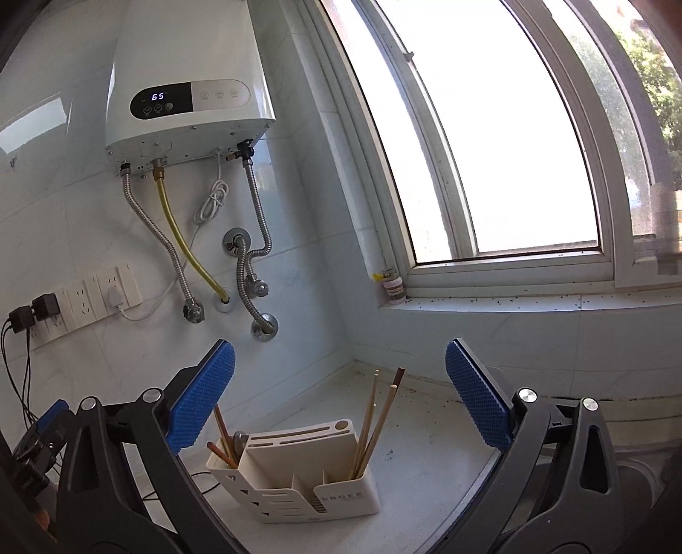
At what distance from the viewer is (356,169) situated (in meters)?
0.596

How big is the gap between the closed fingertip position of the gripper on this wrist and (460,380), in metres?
0.062

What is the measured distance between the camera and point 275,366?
599 millimetres

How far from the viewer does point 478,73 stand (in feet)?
1.175

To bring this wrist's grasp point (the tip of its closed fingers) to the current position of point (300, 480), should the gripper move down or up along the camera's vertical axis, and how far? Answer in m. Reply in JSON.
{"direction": "down", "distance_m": 0.280}

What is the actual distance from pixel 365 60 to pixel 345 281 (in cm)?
57.9

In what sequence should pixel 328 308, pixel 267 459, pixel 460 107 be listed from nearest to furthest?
pixel 267 459
pixel 460 107
pixel 328 308

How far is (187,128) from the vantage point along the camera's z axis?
0.349m

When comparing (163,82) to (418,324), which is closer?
(163,82)

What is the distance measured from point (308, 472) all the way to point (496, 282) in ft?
1.496

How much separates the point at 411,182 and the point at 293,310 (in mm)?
414

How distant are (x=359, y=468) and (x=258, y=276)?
1.492 ft

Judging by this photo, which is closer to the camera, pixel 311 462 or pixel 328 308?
pixel 311 462

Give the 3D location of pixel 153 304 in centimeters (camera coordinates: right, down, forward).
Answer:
(-38.0, 7.2, 43.6)

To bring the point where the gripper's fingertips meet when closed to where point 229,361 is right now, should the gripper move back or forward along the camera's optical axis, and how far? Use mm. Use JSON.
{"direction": "back", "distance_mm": 24}

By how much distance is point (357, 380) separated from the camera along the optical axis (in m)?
0.687

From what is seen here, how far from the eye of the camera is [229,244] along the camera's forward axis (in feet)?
1.770

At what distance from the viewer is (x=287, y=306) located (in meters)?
0.629

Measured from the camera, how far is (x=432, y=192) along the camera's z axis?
0.523m

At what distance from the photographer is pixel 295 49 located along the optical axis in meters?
0.515

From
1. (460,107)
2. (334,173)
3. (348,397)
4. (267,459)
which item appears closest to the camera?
(267,459)

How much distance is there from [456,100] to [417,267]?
388 mm

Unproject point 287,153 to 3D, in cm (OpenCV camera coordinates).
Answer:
(-13.8, -31.2, 64.9)

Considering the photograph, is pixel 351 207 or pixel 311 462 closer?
pixel 311 462

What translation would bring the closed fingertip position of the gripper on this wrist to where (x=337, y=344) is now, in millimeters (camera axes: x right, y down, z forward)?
(-5, 176, 585)

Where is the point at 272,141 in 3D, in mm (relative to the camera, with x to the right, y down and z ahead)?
(-176, -339, 623)

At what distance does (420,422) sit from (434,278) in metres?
0.312
